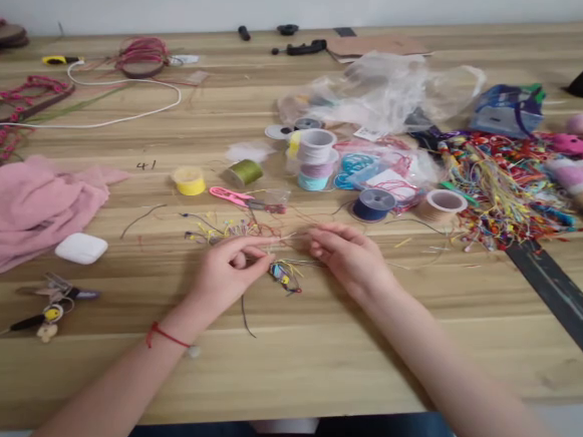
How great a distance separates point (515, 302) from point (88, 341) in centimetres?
48.7

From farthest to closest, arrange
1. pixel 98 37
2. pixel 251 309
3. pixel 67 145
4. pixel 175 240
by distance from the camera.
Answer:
pixel 98 37 → pixel 67 145 → pixel 175 240 → pixel 251 309

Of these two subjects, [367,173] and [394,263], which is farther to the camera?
[367,173]

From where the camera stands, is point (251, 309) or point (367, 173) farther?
point (367, 173)

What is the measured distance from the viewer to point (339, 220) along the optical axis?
0.47 m

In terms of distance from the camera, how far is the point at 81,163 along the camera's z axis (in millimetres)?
475

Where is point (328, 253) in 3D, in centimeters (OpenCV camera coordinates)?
(4.3, 5.5, 40.7)

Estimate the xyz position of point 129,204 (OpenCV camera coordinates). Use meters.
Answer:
(-0.247, -0.027, 0.442)

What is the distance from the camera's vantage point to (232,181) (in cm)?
48.3

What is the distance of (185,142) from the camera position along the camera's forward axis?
0.54 m

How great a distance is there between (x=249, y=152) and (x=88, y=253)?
32.7cm

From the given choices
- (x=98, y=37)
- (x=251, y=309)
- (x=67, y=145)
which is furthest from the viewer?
(x=98, y=37)

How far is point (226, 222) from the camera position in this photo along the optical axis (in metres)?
0.44

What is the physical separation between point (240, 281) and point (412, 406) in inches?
8.64

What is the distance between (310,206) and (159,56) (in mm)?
658

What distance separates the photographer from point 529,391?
36.8 cm

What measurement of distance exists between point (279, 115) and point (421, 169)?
0.958 feet

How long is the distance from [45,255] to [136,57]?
26.17 inches

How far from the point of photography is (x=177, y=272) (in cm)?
39.0

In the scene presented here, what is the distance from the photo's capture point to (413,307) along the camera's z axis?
13.14 inches

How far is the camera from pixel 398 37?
91.0 centimetres

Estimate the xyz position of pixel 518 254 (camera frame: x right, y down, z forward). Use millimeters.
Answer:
(288, 58, 468)
